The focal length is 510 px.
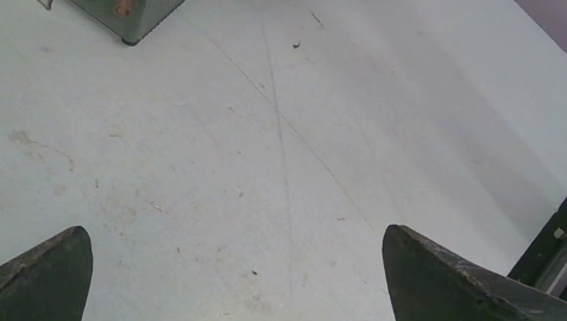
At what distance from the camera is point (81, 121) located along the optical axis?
1.023ft

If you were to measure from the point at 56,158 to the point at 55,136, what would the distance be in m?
0.016

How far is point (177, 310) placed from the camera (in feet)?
0.918

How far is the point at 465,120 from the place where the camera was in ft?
1.608

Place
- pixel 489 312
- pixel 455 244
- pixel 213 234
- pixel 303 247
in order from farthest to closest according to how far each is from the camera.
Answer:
pixel 455 244 > pixel 303 247 > pixel 213 234 > pixel 489 312

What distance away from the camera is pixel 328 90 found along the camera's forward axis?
42.8 centimetres

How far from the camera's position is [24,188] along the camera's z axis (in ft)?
0.901

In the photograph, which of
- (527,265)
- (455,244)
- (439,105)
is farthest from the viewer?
(439,105)

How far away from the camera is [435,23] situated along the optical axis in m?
0.555

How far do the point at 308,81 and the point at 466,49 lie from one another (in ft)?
0.723

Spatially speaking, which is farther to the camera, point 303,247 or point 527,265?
point 527,265

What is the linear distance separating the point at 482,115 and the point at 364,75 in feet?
0.427

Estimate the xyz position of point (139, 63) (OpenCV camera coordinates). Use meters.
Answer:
(-0.102, -0.068, 0.356)

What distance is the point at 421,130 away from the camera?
456 millimetres

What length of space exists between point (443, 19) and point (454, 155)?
18.3 centimetres

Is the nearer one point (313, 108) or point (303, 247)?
point (303, 247)

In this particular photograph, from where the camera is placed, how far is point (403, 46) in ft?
1.660

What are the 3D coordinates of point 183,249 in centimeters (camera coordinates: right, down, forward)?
(-6.0, 5.3, 30.0)

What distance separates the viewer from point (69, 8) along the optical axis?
35.2 centimetres

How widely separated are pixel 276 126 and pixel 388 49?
0.560 feet

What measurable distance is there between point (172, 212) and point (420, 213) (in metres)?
0.197

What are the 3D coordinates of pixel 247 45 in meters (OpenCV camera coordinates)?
(-0.030, -0.092, 0.413)
